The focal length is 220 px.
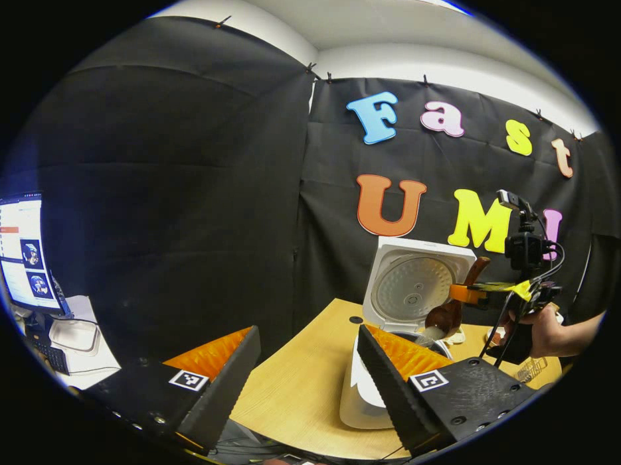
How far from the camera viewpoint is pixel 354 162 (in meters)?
0.925

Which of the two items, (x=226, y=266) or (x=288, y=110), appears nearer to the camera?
(x=226, y=266)

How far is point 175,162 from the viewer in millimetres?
505

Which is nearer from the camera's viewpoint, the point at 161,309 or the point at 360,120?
the point at 161,309

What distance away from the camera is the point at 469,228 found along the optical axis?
74.8 cm

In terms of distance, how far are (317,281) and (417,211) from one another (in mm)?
597

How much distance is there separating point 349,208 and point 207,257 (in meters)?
0.635

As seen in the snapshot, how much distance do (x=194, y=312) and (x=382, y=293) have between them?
0.631 metres

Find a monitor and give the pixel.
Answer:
(19, 255)

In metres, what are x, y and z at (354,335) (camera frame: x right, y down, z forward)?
(0.139, 0.373, 0.589)

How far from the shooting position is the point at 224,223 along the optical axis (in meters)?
0.697

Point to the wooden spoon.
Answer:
(447,316)

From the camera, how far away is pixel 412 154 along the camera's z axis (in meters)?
0.827

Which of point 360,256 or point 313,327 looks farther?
point 360,256

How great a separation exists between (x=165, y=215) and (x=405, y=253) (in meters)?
0.636

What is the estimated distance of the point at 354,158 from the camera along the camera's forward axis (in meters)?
0.923

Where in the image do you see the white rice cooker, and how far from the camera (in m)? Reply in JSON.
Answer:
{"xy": [366, 393], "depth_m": 0.206}

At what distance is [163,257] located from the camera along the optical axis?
530mm

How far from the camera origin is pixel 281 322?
39.71 inches

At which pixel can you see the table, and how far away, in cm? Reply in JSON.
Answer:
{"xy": [291, 387], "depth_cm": 34.8}

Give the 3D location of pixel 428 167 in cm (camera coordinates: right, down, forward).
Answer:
(52.4, -33.6, 80.7)
